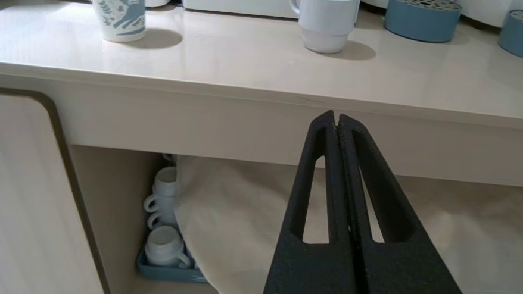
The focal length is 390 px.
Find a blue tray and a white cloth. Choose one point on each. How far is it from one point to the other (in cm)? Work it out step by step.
Blue tray: at (152, 272), depth ≈ 75.3 cm
White cloth: at (476, 216), depth ≈ 71.3 cm
Difference in the image plane ≈ 62.1 cm
Depth difference = 75.3 - 71.3 = 4.0 cm
Distance = √(difference in the image plane² + depth difference²) = √(62.1² + 4.0²) = 62.2 cm
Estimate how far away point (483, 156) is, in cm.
47.6
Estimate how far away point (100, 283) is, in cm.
61.0
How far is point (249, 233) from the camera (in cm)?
71.0
